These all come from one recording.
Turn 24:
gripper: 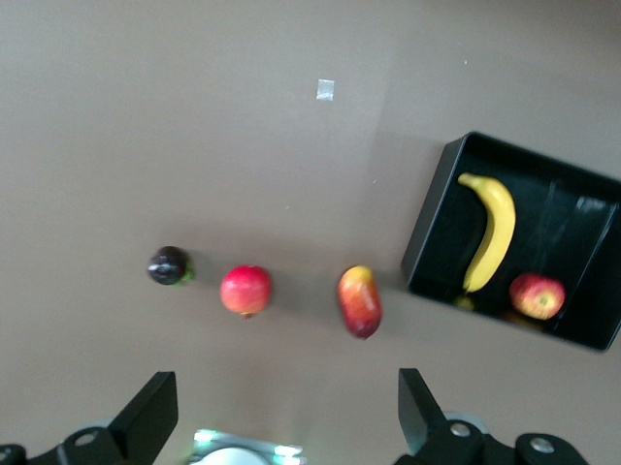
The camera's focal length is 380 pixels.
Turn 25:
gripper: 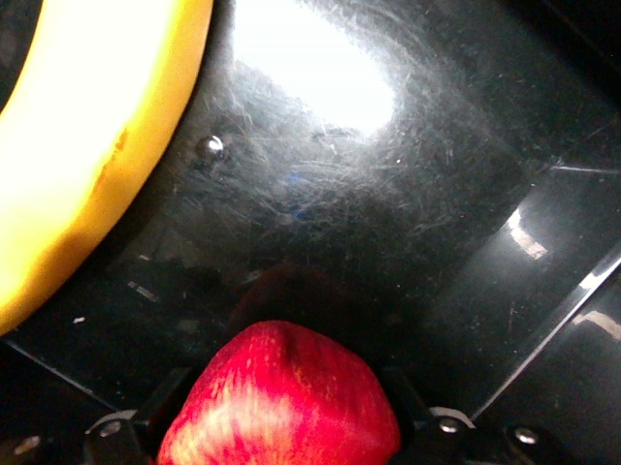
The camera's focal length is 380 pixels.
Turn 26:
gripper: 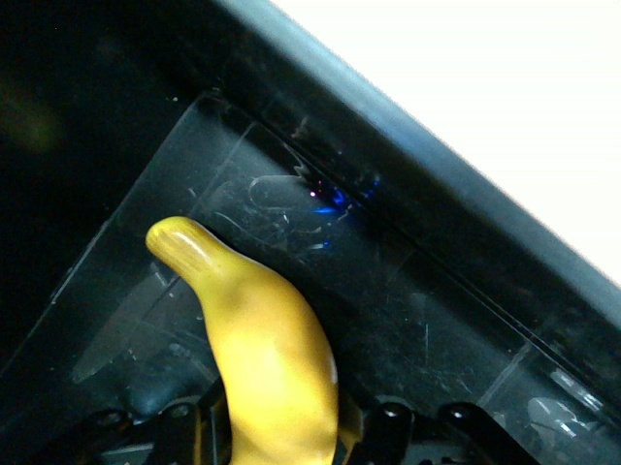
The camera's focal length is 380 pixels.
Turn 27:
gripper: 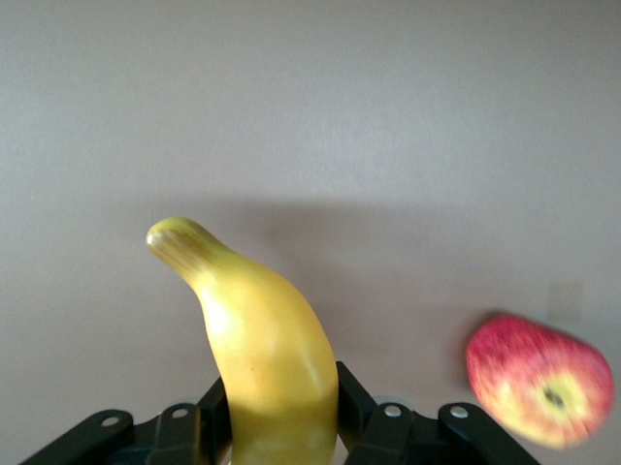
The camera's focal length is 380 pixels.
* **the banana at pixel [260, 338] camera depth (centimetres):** 12
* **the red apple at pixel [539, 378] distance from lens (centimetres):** 21
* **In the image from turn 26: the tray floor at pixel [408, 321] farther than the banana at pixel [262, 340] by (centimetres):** 3
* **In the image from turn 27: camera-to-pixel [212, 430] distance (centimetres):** 11
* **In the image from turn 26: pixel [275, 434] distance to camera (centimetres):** 11
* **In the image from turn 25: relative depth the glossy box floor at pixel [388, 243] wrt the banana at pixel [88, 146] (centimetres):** 4
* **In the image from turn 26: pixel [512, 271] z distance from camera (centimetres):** 10
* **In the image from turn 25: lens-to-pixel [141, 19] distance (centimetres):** 9
